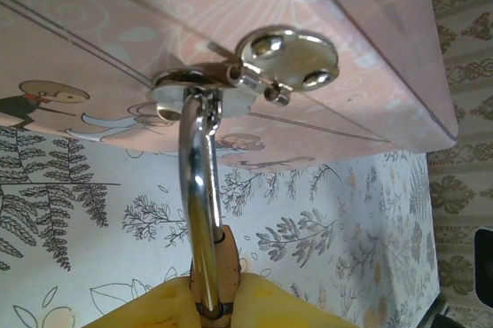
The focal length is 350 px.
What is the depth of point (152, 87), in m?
0.07
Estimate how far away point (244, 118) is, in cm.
9.9
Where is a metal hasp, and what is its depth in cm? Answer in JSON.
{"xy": [200, 121], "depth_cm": 6.8}
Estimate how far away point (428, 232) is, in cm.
54.8
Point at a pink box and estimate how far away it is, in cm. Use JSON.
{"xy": [83, 27], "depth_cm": 5.3}
